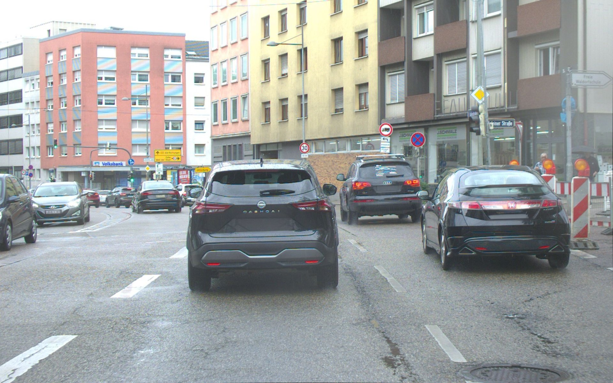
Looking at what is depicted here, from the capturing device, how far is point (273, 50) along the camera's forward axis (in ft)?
235

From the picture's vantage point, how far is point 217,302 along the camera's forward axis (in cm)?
1243

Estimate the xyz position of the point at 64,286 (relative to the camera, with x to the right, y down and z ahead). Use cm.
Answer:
(-317, 130, 1448)

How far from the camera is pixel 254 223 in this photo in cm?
1233

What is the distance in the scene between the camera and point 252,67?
3025 inches

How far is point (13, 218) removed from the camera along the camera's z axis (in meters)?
22.2

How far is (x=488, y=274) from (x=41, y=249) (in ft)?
35.3

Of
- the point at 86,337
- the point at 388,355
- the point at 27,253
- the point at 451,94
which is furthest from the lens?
the point at 451,94

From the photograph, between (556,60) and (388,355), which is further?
(556,60)

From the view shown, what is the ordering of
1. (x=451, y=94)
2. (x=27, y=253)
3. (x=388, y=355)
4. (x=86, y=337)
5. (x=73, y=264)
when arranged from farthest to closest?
(x=451, y=94) > (x=27, y=253) > (x=73, y=264) > (x=86, y=337) > (x=388, y=355)

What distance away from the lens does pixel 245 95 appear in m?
78.2

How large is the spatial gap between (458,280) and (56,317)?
542 cm

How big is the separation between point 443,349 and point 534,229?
5504 millimetres

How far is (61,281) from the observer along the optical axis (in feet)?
49.9

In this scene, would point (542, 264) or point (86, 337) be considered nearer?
point (86, 337)

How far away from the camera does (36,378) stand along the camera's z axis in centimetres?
802

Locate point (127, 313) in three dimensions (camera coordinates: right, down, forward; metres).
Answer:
(-1.90, 1.34, 11.69)

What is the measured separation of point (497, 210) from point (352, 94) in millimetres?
45376

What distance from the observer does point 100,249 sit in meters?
22.1

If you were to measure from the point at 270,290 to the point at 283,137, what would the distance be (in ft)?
189

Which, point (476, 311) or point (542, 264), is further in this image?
point (542, 264)

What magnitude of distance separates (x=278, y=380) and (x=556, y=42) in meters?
36.4

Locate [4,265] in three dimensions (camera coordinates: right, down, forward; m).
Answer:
(-5.01, 1.30, 18.29)
